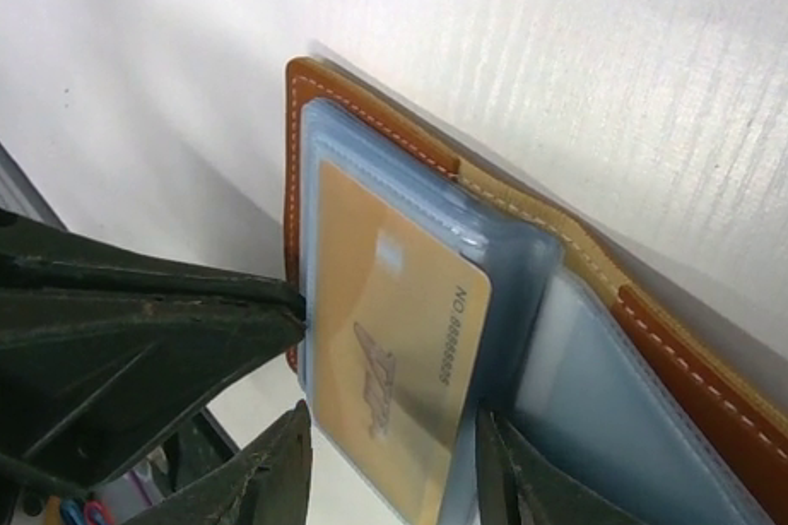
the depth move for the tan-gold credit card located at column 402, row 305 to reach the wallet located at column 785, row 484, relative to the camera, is closer
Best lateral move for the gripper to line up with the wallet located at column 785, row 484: right.
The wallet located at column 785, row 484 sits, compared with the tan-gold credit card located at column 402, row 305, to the right in the photo.
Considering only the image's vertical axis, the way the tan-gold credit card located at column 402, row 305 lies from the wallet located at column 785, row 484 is up.
